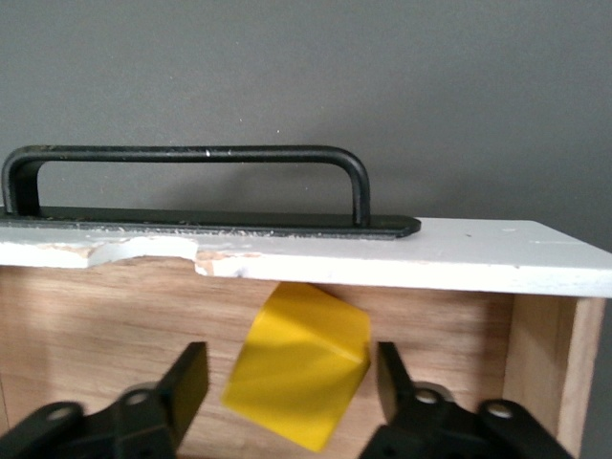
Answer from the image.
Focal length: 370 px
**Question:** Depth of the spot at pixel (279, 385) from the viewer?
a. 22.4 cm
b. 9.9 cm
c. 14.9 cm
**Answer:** c

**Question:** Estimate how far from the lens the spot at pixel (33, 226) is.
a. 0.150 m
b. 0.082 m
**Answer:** a

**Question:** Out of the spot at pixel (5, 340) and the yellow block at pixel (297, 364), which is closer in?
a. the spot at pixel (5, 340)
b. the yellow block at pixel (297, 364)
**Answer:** b

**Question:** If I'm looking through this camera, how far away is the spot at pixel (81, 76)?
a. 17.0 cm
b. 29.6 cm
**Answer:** b

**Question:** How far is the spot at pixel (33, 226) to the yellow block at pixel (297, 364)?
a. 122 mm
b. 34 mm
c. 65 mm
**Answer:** a

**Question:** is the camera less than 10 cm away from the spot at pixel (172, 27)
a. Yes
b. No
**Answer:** b

